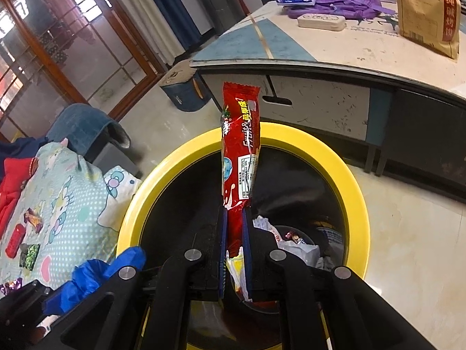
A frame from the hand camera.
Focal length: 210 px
Q: Planning a pinch grasp on the long red snack wrapper: how wide is it? [cm] No need to be exact. Leave out the unit.
A: 2
Q: which is nearer, the purple backpack or the long red snack wrapper
A: long red snack wrapper
Q: How much is the distance from the purple backpack located at (352, 3) to the long red snack wrapper located at (239, 115)? [cm] No need to be exact. Leave out the unit.
A: 76
